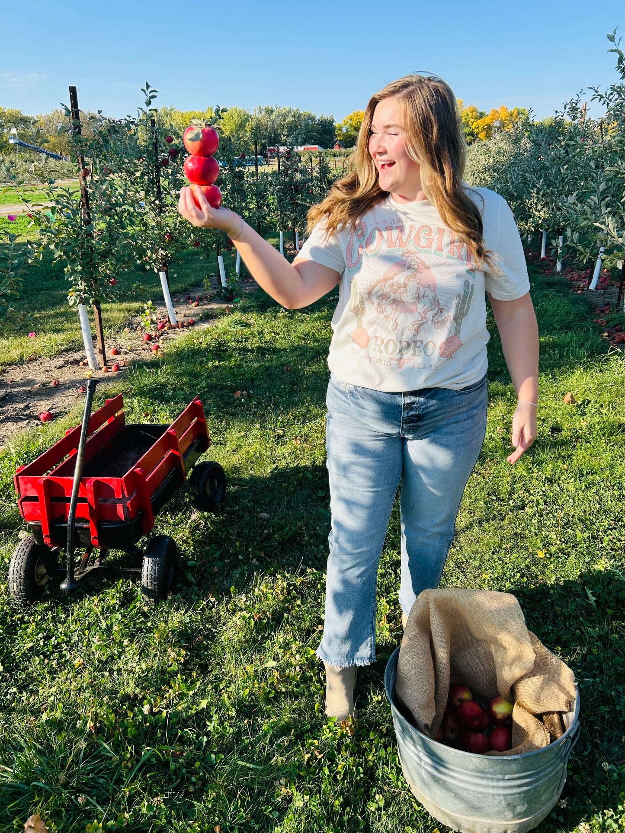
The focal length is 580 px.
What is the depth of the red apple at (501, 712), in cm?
211.1
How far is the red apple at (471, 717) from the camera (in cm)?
210.2
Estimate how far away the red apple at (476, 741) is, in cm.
200.6
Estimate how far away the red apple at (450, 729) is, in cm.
207.4
